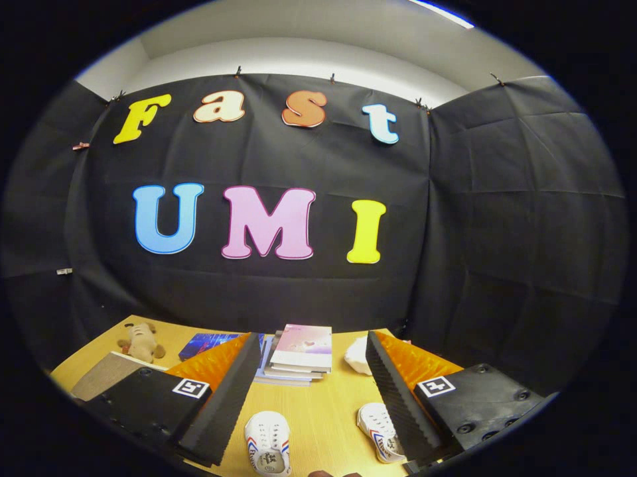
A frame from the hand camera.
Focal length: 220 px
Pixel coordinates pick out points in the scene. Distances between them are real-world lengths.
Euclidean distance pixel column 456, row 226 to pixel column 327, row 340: 31.7 inches
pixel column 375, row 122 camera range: 35.9 inches
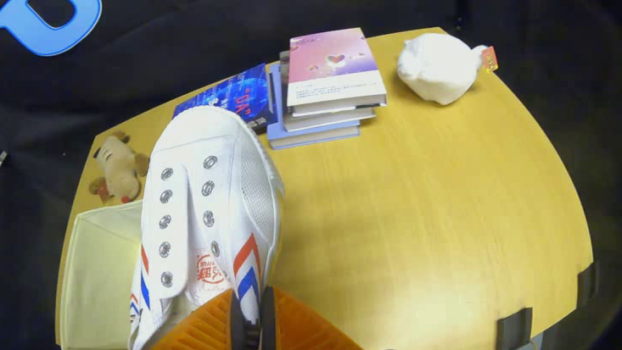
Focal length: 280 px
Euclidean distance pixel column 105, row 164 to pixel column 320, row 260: 22.1 inches
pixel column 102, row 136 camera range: 29.6 inches
